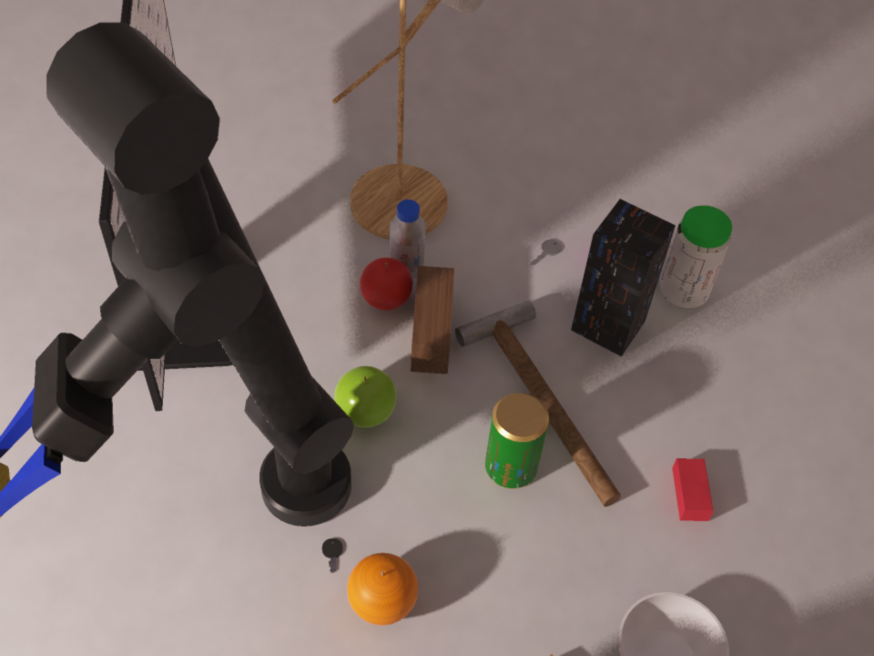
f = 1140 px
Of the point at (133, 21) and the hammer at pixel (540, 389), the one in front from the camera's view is the point at (133, 21).
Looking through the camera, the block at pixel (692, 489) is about 1.38 metres away.
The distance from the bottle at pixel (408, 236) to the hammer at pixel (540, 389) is 0.27 metres.
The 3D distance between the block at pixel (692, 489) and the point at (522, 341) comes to 0.30 metres.
